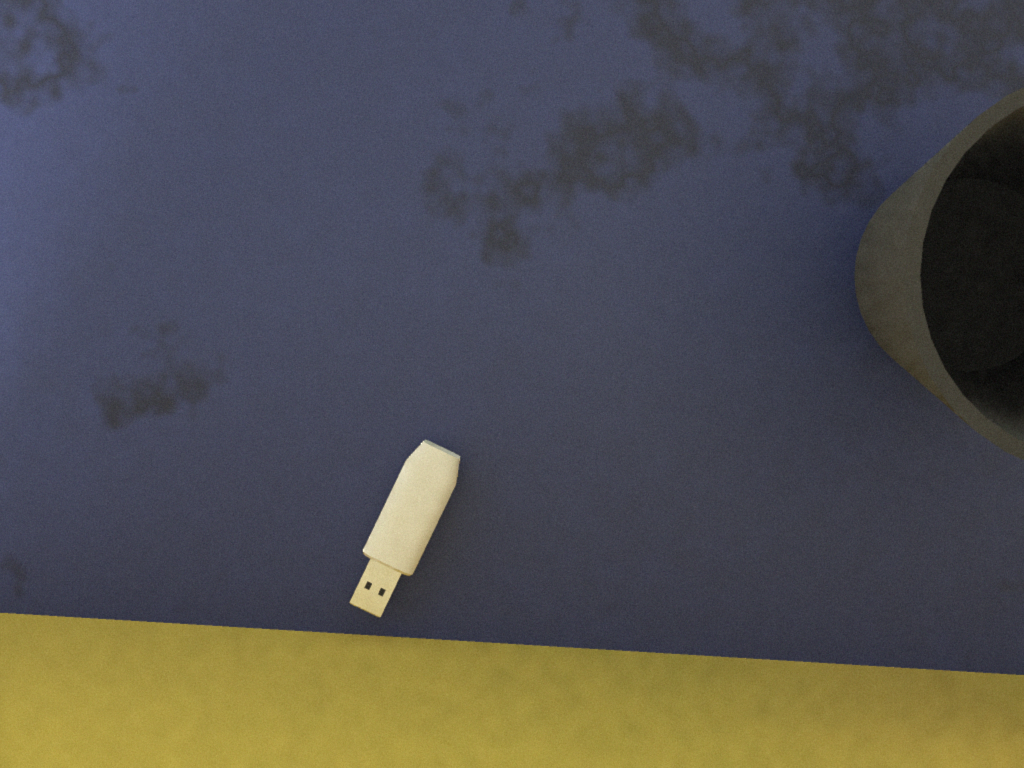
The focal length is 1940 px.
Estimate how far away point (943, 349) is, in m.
0.456
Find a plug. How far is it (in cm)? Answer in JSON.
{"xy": [406, 523], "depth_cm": 45.0}
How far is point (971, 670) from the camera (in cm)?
46.4
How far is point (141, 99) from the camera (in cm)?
45.8
